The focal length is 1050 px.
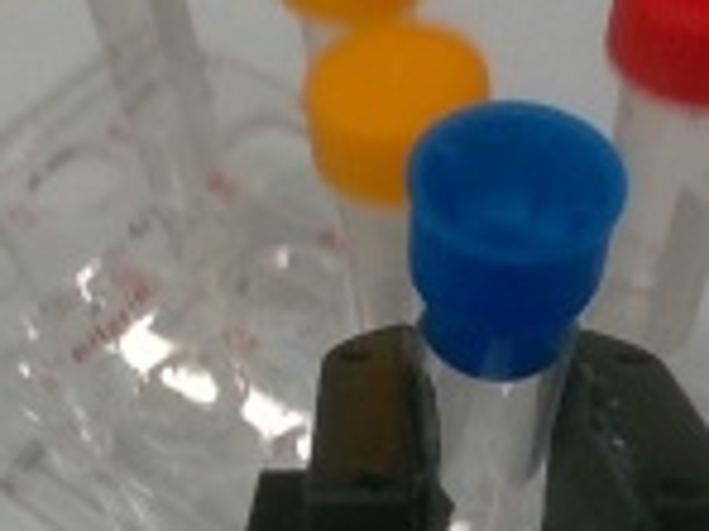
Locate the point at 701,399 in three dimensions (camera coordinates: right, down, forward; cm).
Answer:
(4.9, 1.9, 14.4)

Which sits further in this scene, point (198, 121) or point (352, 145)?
point (198, 121)

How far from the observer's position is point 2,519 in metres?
0.221

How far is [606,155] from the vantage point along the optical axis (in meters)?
0.066

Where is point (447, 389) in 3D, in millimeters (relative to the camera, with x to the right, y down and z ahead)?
(7, 9, 78)

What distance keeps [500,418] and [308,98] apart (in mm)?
52

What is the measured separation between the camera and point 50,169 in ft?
0.609

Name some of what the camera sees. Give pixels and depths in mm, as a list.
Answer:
- blue tube (510, 270): 65 mm

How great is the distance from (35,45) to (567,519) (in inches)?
11.22

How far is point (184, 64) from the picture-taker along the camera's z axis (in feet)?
0.613

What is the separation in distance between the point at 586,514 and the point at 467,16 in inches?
10.24

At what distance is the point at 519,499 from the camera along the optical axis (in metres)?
0.090

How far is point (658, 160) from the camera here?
0.408ft

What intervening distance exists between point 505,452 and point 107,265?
10.5 centimetres

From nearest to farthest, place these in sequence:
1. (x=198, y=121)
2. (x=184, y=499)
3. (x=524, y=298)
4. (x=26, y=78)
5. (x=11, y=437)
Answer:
(x=524, y=298) → (x=184, y=499) → (x=198, y=121) → (x=11, y=437) → (x=26, y=78)

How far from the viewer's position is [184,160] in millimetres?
187

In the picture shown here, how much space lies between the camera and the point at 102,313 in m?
0.167

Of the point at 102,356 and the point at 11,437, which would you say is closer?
the point at 102,356
